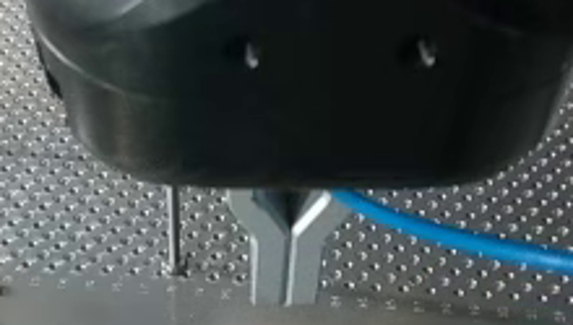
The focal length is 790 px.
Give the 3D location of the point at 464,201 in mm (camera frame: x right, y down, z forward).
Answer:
(145, 33, 661)

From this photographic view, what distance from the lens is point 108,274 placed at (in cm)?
57.1

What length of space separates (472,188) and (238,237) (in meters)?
0.205

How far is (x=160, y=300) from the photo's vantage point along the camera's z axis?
557 millimetres

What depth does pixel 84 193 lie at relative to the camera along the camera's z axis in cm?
63.0

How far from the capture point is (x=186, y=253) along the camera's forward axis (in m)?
0.592

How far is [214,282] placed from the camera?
574 millimetres

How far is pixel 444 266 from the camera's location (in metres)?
0.606

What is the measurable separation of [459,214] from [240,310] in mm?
204

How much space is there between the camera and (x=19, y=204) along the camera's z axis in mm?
615

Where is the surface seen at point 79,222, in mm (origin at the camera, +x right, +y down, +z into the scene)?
(-161, 46, 606)

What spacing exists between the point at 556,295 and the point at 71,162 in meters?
0.395

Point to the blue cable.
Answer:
[509,253]

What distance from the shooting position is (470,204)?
65.8 centimetres

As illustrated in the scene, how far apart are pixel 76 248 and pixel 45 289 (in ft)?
0.145
